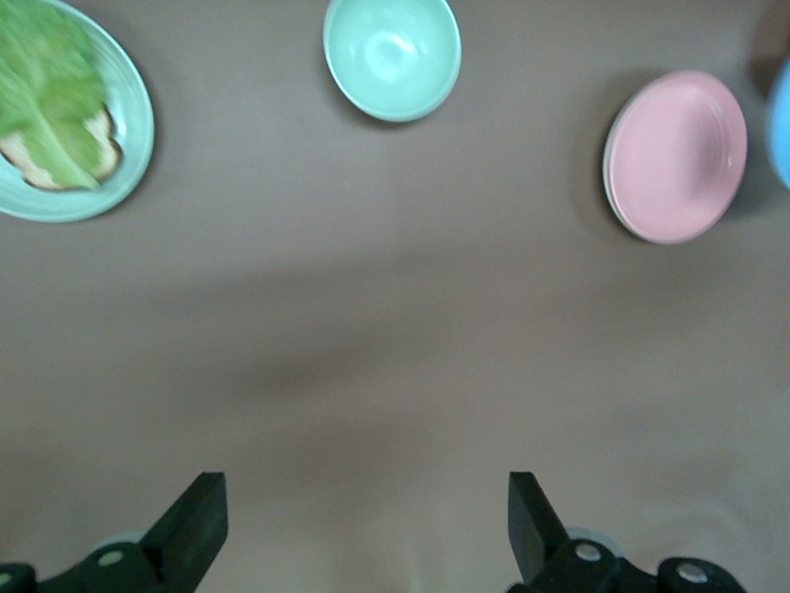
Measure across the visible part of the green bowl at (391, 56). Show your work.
True span ≈ 13.1 cm
Edge pixels: (327, 61), (461, 61)
Span in the image = 461 - 327 = 134 px
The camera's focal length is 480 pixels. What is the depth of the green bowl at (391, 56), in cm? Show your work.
Distance = focal length × true span / span in the image = 480 × 13.1 / 134 = 46.9 cm
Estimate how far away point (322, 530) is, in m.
0.634
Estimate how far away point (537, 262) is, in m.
0.606
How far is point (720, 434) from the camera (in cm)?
73.8
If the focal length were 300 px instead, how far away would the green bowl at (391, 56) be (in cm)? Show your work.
Distance = focal length × true span / span in the image = 300 × 13.1 / 134 = 29.3 cm
